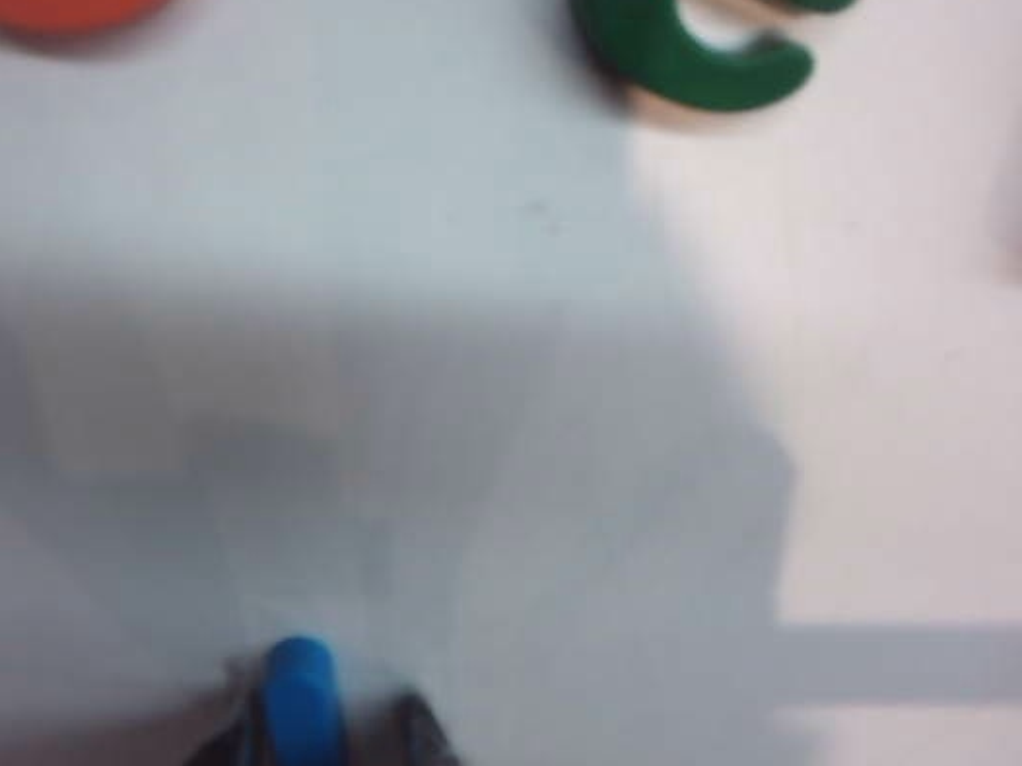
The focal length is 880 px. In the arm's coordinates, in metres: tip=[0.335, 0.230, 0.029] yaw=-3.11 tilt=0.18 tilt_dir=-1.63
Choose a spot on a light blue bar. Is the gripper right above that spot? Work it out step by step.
Light blue bar: at (302, 708)
Where the gripper would land: (328, 718)
Gap right in the picture ≈ -0.002 m
Gap up in the picture ≈ 0.011 m
Picture right, in the arm's axes = (cos(yaw), sin(yaw)) = (cos(-3.11), sin(-3.11)) = (-1.000, -0.032)
Picture up, in the arm's axes = (-sin(yaw), cos(yaw)) = (0.032, -1.000)
Move = gap right · picture right + gap up · picture up = -0.002 · (-1.000, -0.032) + 0.011 · (0.032, -1.000) = (0.002, -0.011) m
Goal = tip + move = (0.335, 0.230) + (0.002, -0.011) = (0.337, 0.219) m
Length of the move = √(0.002² + (-0.011)²) = 0.011 m
Lined up (within 0.02 m)? 0.011 < 0.02, so yes
